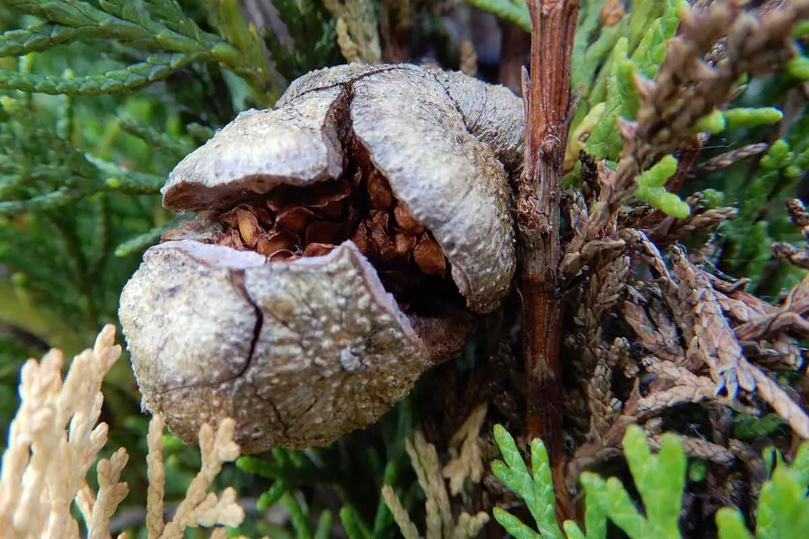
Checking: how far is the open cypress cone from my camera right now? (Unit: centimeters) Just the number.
5.3
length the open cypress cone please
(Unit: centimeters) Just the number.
3.1
